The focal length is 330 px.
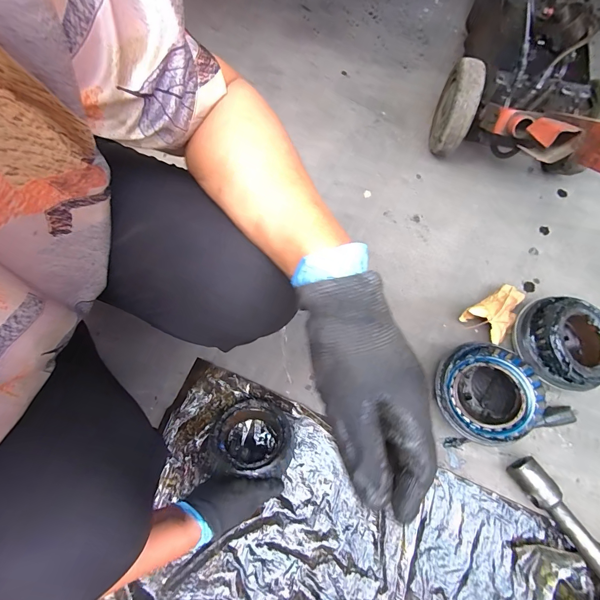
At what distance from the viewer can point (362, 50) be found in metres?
0.892

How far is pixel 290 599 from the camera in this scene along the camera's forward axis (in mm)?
507

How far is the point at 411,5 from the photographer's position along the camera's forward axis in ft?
3.046

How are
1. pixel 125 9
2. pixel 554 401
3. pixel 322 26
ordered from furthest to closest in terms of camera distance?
pixel 322 26 > pixel 554 401 > pixel 125 9

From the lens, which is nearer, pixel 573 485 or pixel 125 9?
pixel 125 9

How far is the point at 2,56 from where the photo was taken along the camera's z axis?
0.154 metres

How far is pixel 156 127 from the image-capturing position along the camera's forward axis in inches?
9.60

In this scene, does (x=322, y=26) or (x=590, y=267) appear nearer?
(x=590, y=267)

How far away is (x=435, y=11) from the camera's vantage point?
0.918 meters

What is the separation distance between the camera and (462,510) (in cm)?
54.4

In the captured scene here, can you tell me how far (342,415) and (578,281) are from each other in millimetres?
713

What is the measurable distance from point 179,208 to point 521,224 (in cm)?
72.2

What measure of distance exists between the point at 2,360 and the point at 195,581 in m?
0.500

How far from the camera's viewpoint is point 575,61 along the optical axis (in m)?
0.631

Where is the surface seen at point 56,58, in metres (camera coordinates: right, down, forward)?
(-0.120, -0.119, 0.162)

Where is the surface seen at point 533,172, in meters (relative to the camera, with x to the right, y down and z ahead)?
(0.540, -0.294, 0.761)

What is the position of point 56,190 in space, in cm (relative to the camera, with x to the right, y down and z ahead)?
(-16.1, -7.2, 21.7)

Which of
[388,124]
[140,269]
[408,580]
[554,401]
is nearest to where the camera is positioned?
[140,269]

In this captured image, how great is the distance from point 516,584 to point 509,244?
597mm

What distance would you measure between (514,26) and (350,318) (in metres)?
0.844

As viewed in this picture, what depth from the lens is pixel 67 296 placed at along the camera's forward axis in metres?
0.273

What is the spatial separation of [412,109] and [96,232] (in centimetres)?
82.6

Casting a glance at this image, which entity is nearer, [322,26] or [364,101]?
[364,101]
